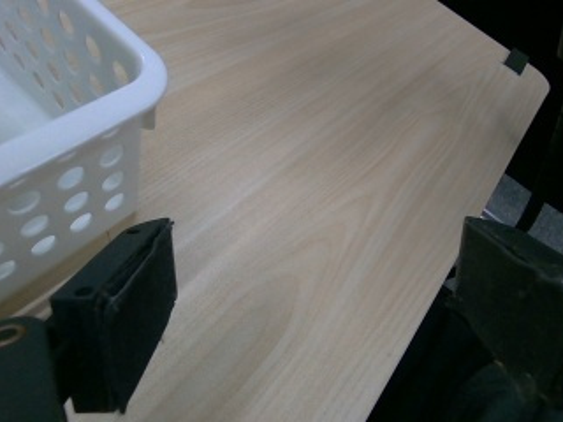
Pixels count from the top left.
Pick the nearer of the spot at pixel (387, 23) and the spot at pixel (456, 222). -> the spot at pixel (456, 222)
Where along the depth axis is the spot at pixel (460, 157), counting from the camera? Use centimeters. -> 28.1 centimeters
depth from camera for the spot at pixel (431, 74)
Use centimeters. -> 33.9 centimeters
camera to the spot at pixel (13, 95) distance pls
Use centimeters. -> 19.2 centimeters
I need to know which is nearer the camera, the spot at pixel (241, 292) or the spot at pixel (270, 139). -> the spot at pixel (241, 292)
